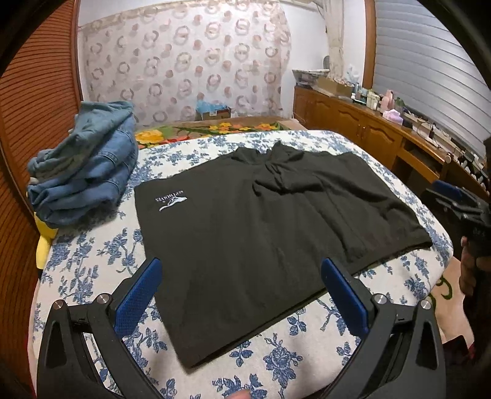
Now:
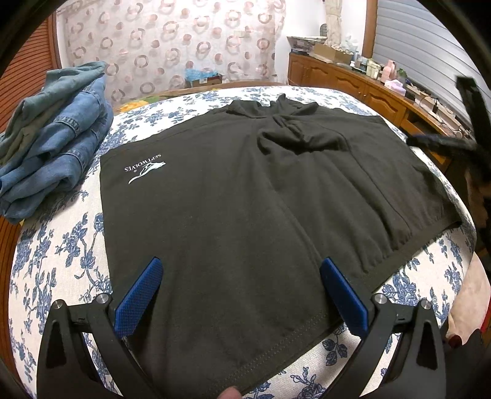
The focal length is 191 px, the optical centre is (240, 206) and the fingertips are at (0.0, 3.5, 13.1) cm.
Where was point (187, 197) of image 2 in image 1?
[203, 223]
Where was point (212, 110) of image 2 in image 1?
[221, 155]
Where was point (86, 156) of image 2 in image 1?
[123, 185]
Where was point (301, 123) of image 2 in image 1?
[285, 173]
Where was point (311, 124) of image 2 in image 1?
[293, 173]
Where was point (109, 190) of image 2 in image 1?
[144, 214]
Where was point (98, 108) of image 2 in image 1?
[130, 146]
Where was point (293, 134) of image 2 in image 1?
[276, 184]
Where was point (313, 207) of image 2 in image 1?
[288, 233]
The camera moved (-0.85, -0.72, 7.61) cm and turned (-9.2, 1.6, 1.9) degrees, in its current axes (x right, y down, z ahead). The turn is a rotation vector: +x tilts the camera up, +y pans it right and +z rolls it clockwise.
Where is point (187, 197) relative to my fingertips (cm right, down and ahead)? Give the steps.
In image 1: (203, 223)
Lens distortion: small
Without the rotation = (203, 223) rotated by (9.2, -1.6, -1.9) degrees = (198, 194)
Disparity in x = 198 - 187 = 11 px
Pixels from centre = 198 - 240 = -42 px
Depth = (focal length · move right - pixels from centre · move ahead) / disparity = (191 · (-0.85) - (-42) · 7.61) / 11 = (-162.35 - (-319.62)) / 11 = 157.27 / 11 = 14.3 cm
Right of the camera ≈ -4.1 cm
Down from the camera ≈ -0.8 cm
From the fingertips = (right, down, depth) - fingertips = (-4.1, -0.8, 14.3) - (0.0, 3.5, 13.1) = (-4.1, -4.3, 1.2) cm
Is that point where the fingertips would close? no
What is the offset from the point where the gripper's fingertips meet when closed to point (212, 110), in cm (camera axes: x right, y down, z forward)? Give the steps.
In image 1: (221, 155)
Lens distortion: too large to triangulate
Estimated depth ≈ 24.9 cm
Right of the camera ≈ -4.1 cm
Down from the camera ≈ -14.1 cm
From the fingertips = (right, down, depth) - fingertips = (-4.1, -14.1, 24.9) - (0.0, 3.5, 13.1) = (-4.1, -17.6, 11.8) cm
Is that point where the fingertips would close? no
